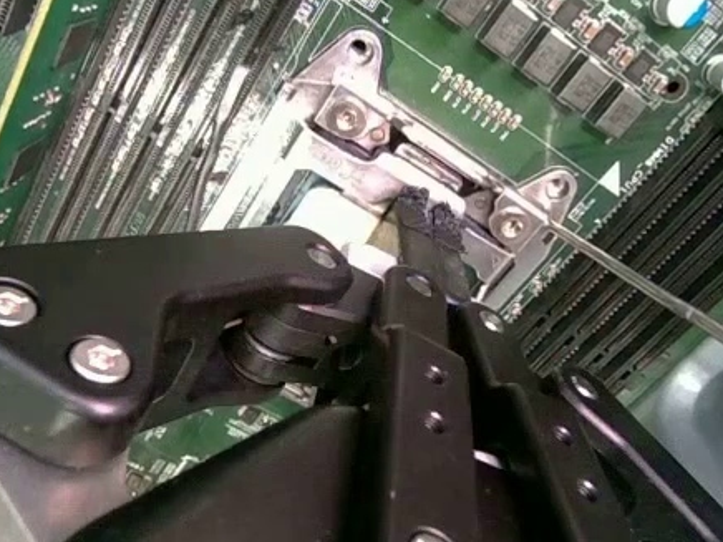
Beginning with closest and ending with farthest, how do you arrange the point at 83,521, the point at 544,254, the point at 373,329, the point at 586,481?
the point at 83,521 → the point at 586,481 → the point at 373,329 → the point at 544,254

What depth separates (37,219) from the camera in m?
0.160

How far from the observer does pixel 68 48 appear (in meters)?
0.127

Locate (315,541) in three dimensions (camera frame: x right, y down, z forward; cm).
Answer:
(-0.5, 2.8, 6.6)

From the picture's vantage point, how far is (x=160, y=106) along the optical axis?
0.485 ft

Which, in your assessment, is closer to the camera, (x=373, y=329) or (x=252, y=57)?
(x=373, y=329)

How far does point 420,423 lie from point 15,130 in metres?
0.099

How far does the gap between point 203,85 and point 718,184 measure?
11.9 cm

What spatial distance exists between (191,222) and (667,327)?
0.126 m

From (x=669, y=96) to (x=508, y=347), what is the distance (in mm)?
72

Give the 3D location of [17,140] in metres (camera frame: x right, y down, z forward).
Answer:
(-0.068, -0.026, 0.130)

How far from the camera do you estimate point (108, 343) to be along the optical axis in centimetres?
7.2

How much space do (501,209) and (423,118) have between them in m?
0.028

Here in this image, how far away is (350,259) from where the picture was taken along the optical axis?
132 mm

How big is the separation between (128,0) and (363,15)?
0.161ft

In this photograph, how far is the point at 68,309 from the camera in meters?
0.074

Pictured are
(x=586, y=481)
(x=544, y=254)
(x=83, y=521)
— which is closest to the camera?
(x=83, y=521)

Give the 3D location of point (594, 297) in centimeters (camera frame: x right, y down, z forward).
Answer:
(6.0, 0.7, 16.8)

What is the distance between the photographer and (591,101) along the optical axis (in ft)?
0.460

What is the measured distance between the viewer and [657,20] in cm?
13.7

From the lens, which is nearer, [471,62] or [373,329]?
[373,329]

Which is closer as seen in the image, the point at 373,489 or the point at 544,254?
the point at 373,489

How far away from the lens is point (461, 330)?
0.120 m
